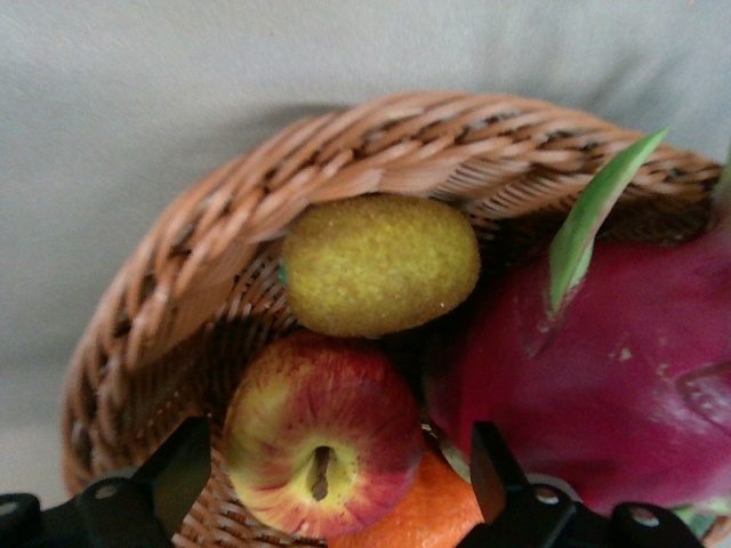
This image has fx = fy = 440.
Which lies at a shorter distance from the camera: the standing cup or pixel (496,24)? I can't spot any standing cup.
What's the distance from my viewpoint to pixel (576,272)? 14.2 cm.
Camera-to-kiwi range? 12.8 cm.
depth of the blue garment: The camera can't see the blue garment from here.
I want to know how far pixel (709,499) is from pixel (535,199). 10.9 cm.
